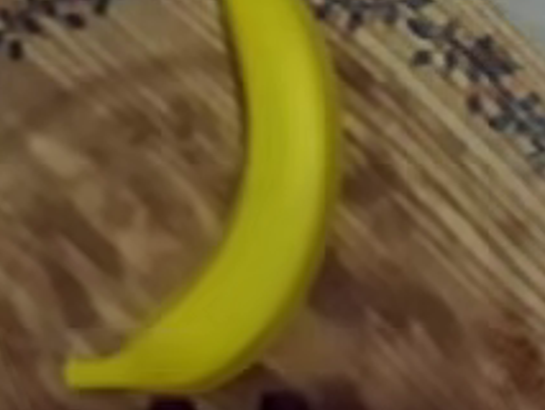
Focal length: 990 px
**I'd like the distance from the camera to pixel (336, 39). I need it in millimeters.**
358 millimeters

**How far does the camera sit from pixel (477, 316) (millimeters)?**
348 millimeters

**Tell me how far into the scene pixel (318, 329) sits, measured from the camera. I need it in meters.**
0.354 meters

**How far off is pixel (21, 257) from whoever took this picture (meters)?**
0.368 meters

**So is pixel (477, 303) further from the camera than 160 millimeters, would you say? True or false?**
true

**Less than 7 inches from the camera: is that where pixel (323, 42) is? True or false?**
false

